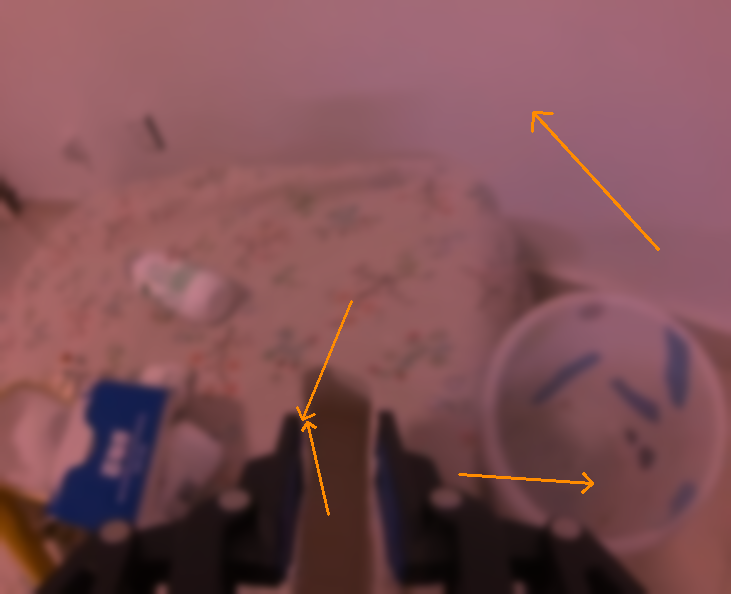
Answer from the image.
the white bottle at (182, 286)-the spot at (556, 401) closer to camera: the white bottle at (182, 286)
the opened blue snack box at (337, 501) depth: 95mm
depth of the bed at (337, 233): 322mm
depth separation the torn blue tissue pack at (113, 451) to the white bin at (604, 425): 166mm
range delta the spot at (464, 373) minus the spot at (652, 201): -157mm
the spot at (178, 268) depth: 291mm
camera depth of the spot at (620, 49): 279mm
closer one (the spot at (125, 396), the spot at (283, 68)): the spot at (125, 396)
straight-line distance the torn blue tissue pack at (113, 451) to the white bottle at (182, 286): 147mm
